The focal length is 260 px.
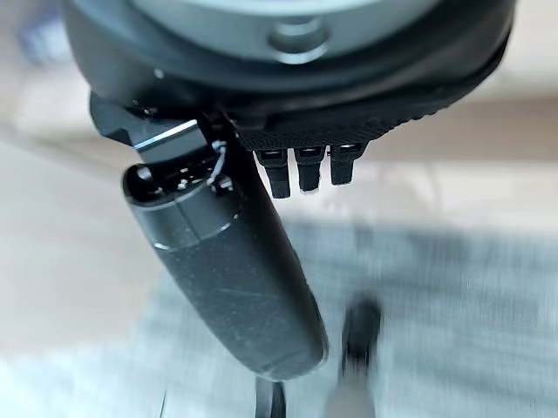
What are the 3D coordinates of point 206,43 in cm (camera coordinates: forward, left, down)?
(4.2, 1.2, -2.8)

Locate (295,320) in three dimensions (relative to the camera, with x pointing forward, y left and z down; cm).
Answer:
(8.4, -0.5, 3.3)

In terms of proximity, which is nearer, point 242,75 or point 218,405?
point 242,75

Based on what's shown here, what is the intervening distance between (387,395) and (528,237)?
0.402 meters

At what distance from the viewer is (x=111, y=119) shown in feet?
0.188

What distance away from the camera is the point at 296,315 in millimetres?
84

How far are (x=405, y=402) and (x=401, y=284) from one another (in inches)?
8.73

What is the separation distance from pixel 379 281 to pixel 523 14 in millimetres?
502

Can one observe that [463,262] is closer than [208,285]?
No

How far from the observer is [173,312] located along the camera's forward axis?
0.760 metres

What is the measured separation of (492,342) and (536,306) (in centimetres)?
10.0

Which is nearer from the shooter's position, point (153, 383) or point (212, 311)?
point (212, 311)

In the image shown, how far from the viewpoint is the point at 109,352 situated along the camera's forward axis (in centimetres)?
83.8

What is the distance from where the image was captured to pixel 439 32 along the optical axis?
4.2 centimetres

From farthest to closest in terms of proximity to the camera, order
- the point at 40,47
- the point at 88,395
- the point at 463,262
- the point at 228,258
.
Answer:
the point at 88,395 → the point at 463,262 → the point at 40,47 → the point at 228,258

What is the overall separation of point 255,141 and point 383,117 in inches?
1.28

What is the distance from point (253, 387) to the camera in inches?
24.24

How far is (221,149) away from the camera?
0.061 m

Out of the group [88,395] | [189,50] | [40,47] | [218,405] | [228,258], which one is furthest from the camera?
[88,395]

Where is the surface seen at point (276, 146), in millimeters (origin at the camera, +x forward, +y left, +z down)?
(75, 1, -20)

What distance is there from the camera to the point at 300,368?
0.302ft

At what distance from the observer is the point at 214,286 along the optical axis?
71 millimetres

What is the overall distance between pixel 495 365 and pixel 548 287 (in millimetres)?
167
